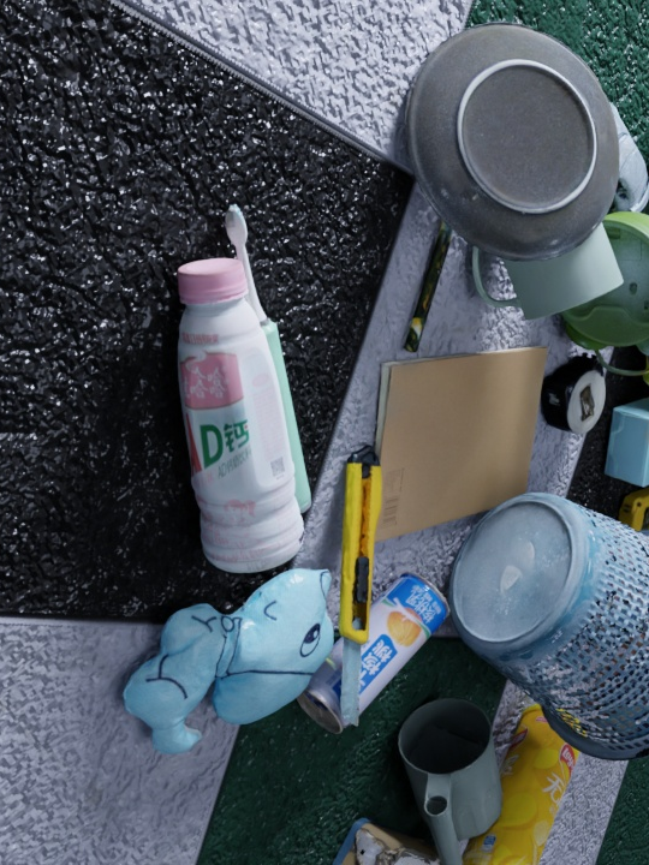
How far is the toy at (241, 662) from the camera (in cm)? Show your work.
Opposite edges: (125, 707), (330, 617)
Physical size ≈ 15.8 cm
Size in pixels = √((330 - 125)² + (707 - 617)²) = 224 px
Focal length ≈ 1100 px
Depth = focal length · physical size / size in pixels = 1100 · 15.8 / 224 = 77.6 cm
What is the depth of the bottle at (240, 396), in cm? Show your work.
Opposite edges: (208, 259), (259, 573)
Physical size ≈ 20.2 cm
Size in pixels = √((259 - 208)² + (573 - 259)²) = 318 px
Depth = focal length · physical size / size in pixels = 1100 · 20.2 / 318 = 69.9 cm
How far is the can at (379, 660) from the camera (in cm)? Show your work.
Opposite edges: (433, 586), (312, 720)
Physical size ≈ 14.5 cm
Size in pixels = √((433 - 312)² + (720 - 586)²) = 181 px
Depth = focal length · physical size / size in pixels = 1100 · 14.5 / 181 = 88.1 cm
